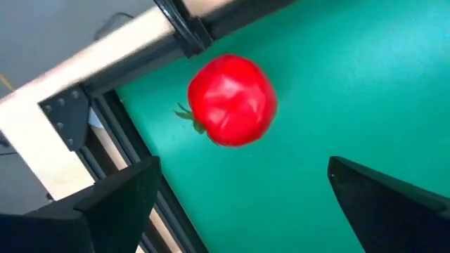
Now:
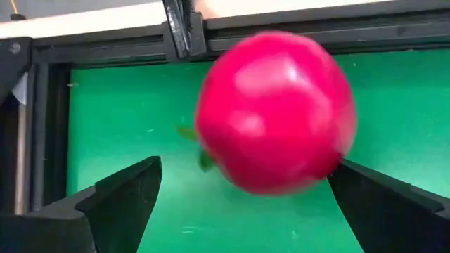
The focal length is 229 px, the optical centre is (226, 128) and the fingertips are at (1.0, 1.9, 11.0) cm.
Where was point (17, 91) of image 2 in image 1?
[92, 121]
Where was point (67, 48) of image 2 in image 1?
[107, 79]
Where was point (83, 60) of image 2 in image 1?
[123, 82]
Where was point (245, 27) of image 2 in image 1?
[232, 13]
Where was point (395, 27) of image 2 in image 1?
out of view
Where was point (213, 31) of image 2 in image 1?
[211, 23]
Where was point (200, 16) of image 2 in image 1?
[197, 18]
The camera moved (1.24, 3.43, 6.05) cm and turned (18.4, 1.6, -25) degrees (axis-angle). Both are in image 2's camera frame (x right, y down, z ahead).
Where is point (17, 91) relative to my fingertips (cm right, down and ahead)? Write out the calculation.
Match in image 1: (92, 121)
Lens distortion: small
Without the rotation = (92, 121) rotated by (-18.4, -1.6, 25) degrees = (83, 135)
Disparity in x = 83 - 17 = 66 px
Pixels from centre = 83 - 226 = -143 px
Depth = (focal length * move right - pixels from centre * move ahead) / disparity = (229 * 1.24 - (-143) * 6.05) / 66 = (283.96 - (-865.15)) / 66 = 1149.11 / 66 = 17.4 cm
Right of the camera: about -16.1 cm
Down from the camera: about -2.8 cm
Offset = (right, down, depth) - fingertips = (-16.1, -2.8, 17.4) - (1.0, 1.9, 11.0) = (-17.1, -4.7, 6.4) cm
Between the fingers? no
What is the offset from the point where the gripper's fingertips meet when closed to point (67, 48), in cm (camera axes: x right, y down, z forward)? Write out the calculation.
Match in image 1: (107, 79)
Lens distortion: small
Without the rotation = (107, 79) rotated by (-18.4, -1.6, 25) degrees = (120, 106)
Disparity in y = 106 - 48 = 58 px
Pixels from centre = 106 - 128 = -22 px
Depth = (focal length * move down - pixels from centre * move ahead) / disparity = (229 * 3.43 - (-22) * 6.05) / 58 = (785.47 - (-133.1)) / 58 = 918.57 / 58 = 15.8 cm
Right of the camera: about -11.2 cm
Down from the camera: about -5.6 cm
Offset = (right, down, depth) - fingertips = (-11.2, -5.6, 15.8) - (1.0, 1.9, 11.0) = (-12.2, -7.5, 4.8) cm
Between the fingers? no
